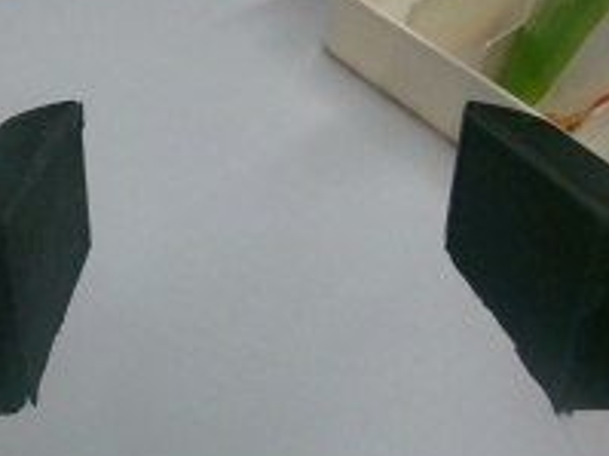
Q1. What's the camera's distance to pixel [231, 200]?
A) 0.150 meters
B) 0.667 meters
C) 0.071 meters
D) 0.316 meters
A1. D)

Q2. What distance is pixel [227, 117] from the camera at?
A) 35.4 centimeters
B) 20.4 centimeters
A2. A)

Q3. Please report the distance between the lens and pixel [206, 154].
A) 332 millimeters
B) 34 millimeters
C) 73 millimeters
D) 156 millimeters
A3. A)

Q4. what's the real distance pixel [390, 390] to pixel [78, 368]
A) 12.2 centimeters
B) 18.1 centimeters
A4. A)

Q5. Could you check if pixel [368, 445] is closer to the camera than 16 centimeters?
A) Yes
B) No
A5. B)

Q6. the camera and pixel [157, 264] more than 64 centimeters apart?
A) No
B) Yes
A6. A)

